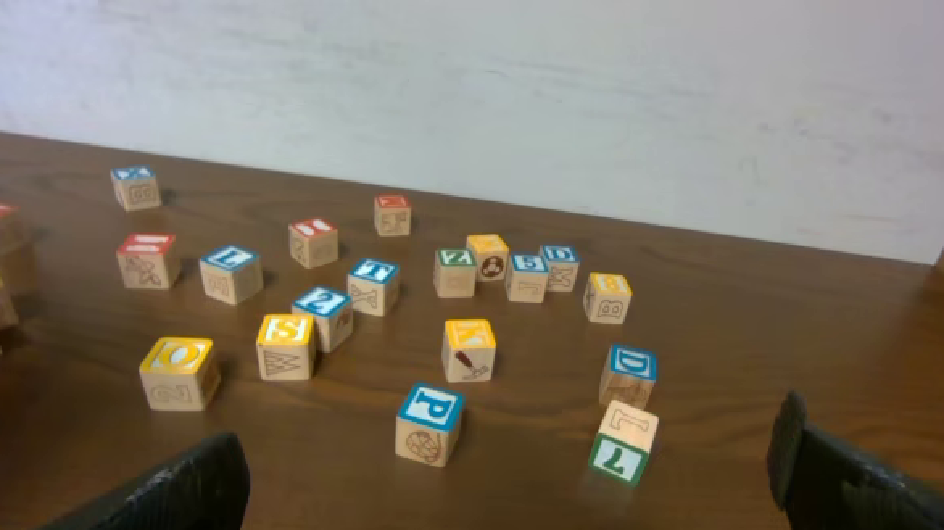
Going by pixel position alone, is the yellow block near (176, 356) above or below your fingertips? above
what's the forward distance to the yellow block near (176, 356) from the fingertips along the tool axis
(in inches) around 6.8in
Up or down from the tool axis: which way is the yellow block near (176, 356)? down
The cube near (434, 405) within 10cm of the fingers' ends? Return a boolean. false
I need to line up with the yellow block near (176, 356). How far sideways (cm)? left 18.4cm
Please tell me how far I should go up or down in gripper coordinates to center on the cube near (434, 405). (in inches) down 4.2in
